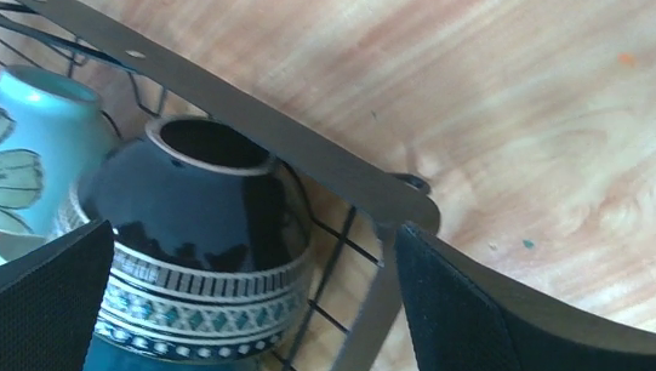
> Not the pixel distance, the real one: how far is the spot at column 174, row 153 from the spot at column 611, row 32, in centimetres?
16.0
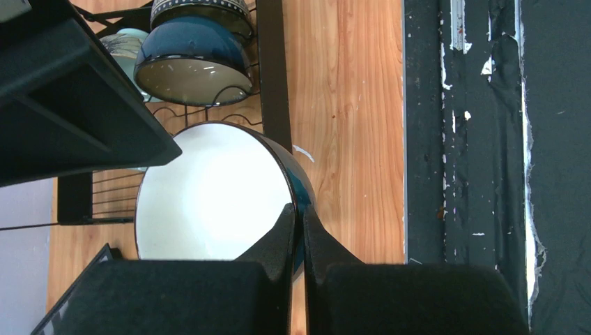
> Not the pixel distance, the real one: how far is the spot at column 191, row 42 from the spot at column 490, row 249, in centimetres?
31.9
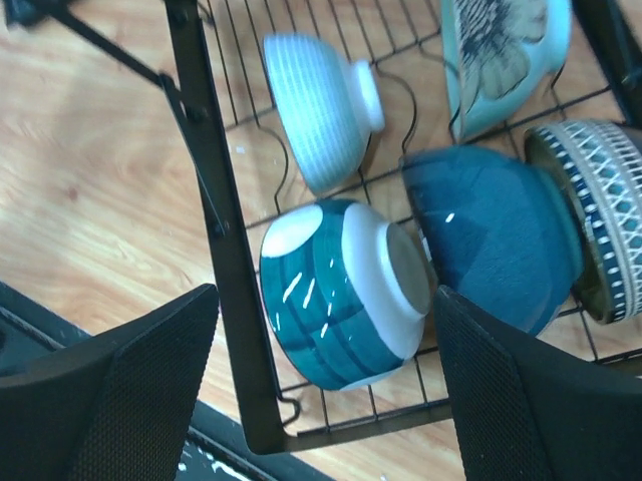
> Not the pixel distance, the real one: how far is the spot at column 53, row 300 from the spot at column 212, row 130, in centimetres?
24.8
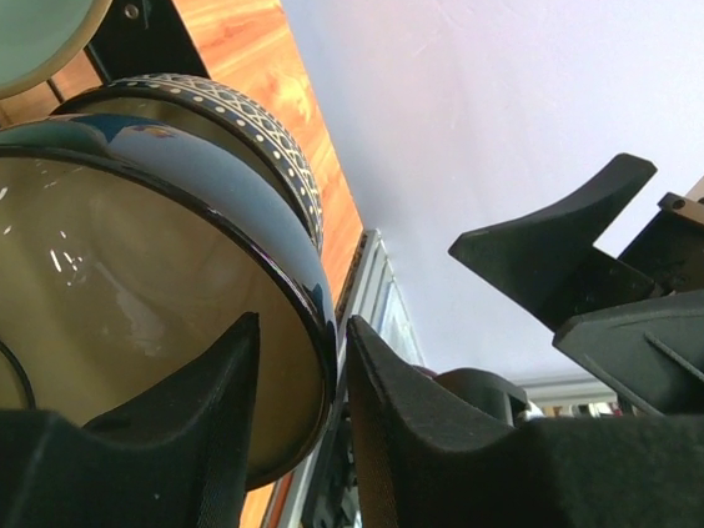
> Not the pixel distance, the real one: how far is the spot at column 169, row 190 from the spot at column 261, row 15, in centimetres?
42.5
